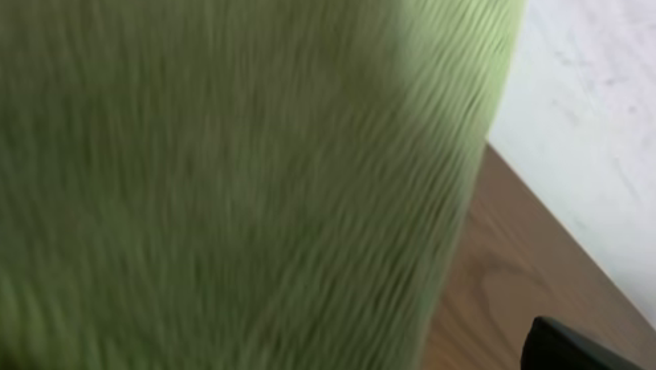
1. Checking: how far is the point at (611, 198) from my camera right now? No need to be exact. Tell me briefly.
37 cm from the camera.
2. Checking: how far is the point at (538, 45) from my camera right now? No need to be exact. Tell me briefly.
28 cm from the camera.
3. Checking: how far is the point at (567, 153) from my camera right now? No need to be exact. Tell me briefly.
34 cm from the camera.
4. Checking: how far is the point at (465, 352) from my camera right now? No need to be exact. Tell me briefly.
29 cm from the camera.
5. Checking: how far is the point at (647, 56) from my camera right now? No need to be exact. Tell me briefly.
26 cm from the camera.
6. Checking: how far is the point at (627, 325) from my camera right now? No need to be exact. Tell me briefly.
47 cm from the camera.
